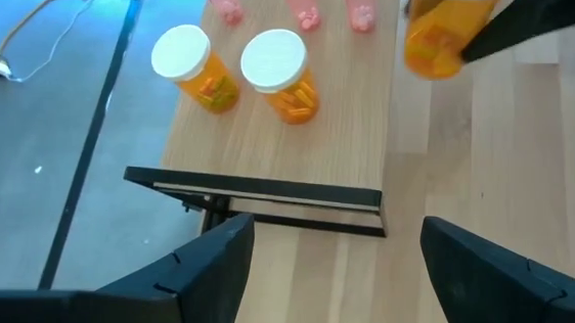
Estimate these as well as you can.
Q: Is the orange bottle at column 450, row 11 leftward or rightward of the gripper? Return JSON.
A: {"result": "right"}
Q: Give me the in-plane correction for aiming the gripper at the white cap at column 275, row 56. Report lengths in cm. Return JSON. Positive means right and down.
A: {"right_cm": -3, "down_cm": -5}
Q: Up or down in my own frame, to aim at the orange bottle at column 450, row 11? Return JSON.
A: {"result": "up"}
